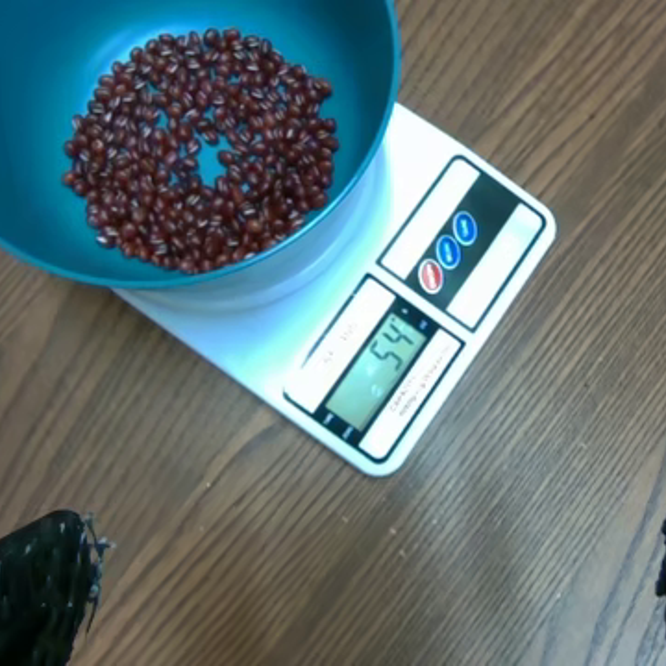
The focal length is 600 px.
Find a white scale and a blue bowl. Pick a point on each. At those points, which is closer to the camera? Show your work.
White scale: pixel (348, 326), depth ~ 27.0 cm
Blue bowl: pixel (10, 56), depth ~ 23.6 cm
Comparison: 23.6 < 27.0
Closer: blue bowl
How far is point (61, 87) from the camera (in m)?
0.257
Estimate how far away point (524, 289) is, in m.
0.298
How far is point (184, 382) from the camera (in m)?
0.286
